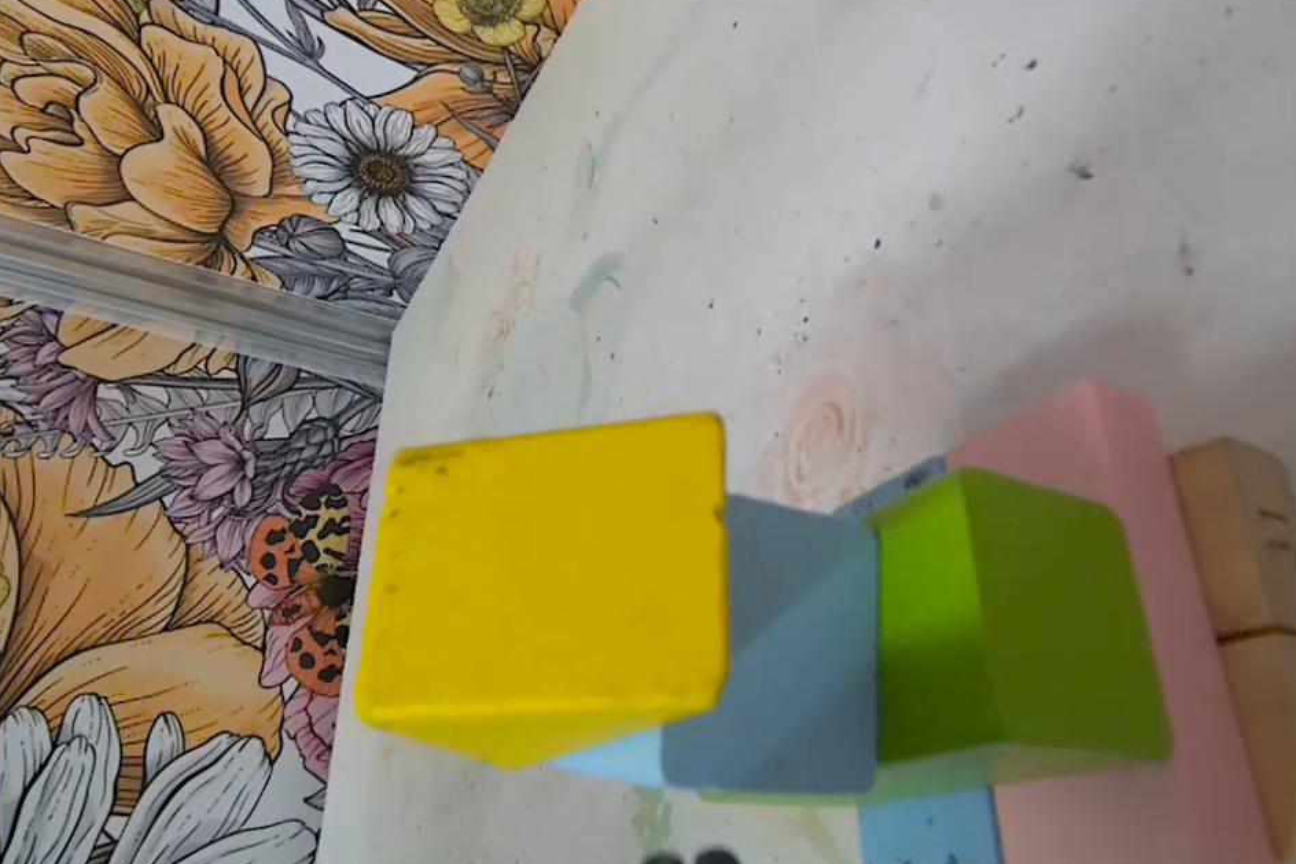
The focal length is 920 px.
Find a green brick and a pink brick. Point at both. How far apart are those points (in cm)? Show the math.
Green brick: at (1019, 683), depth ≈ 9.9 cm
Pink brick: at (1166, 820), depth ≈ 10.7 cm
Offset across the image ≈ 2.7 cm
Depth offset = 10.7 − 9.9 = 0.8 cm
Distance = √(offset across the image² + depth offset²) = √(2.7² + 0.8²) = 2.8 cm
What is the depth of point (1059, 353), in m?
0.173
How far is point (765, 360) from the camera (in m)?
0.262
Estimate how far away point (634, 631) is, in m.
0.087
